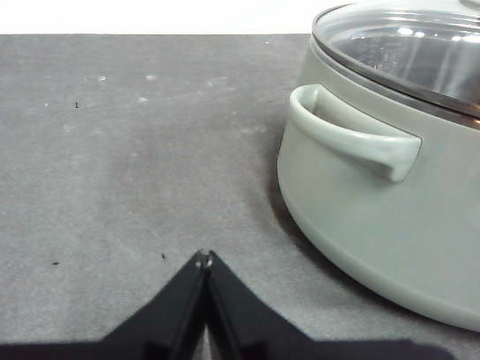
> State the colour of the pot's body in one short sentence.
The pot's body is pale greyish green.
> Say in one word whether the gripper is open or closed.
Closed
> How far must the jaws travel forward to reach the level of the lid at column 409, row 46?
about 23.2 cm
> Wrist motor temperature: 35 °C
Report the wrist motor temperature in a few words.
35 °C
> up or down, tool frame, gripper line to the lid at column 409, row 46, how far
6.2 cm up
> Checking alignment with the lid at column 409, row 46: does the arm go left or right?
right
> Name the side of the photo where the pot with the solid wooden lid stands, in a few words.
Right side, but its lid is see-through.
